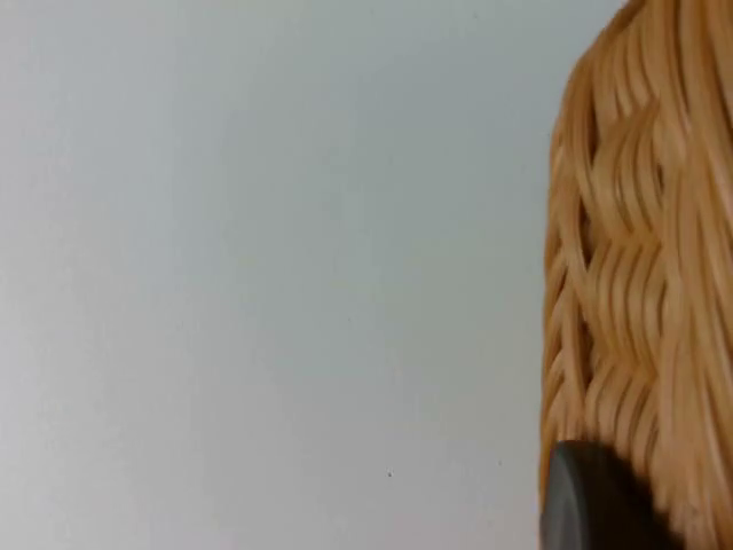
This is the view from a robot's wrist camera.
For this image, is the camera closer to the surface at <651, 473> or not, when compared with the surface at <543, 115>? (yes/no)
yes

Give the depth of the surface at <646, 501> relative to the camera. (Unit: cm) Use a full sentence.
The estimated depth of the surface at <646, 501> from the camera is 9 centimetres.

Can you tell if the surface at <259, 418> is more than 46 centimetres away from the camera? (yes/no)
no

